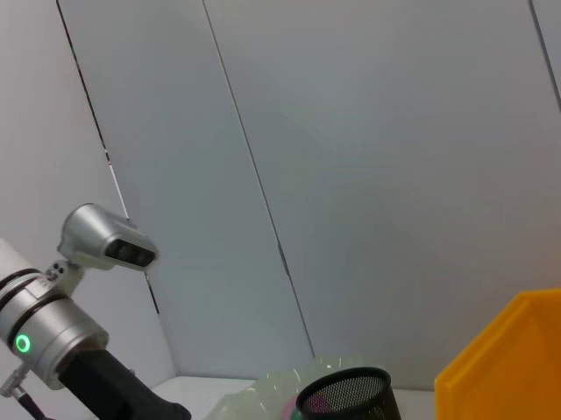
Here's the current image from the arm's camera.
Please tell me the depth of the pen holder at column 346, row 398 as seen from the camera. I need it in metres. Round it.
0.47
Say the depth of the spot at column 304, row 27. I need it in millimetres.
632
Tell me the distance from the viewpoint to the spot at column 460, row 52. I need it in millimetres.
512
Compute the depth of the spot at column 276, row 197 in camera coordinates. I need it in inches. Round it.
29
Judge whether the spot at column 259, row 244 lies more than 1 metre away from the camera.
No
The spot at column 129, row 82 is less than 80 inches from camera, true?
Yes
